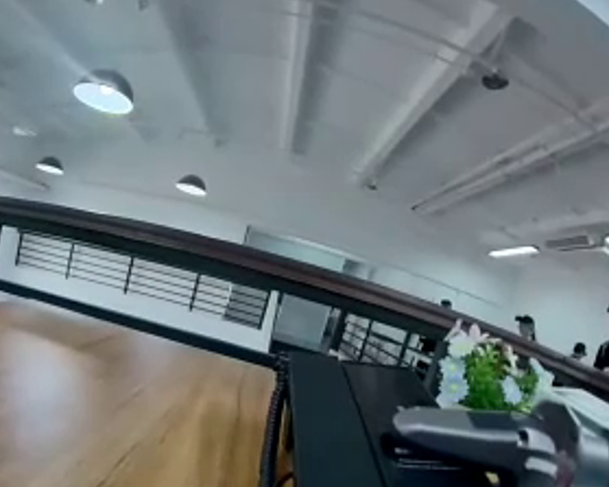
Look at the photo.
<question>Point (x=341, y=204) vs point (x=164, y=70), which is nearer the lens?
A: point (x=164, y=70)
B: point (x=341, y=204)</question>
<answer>A</answer>
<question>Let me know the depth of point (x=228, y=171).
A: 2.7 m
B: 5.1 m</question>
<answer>B</answer>
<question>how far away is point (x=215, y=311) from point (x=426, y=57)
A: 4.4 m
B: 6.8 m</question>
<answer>A</answer>
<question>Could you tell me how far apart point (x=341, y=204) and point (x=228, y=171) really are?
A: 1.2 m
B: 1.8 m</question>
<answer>B</answer>
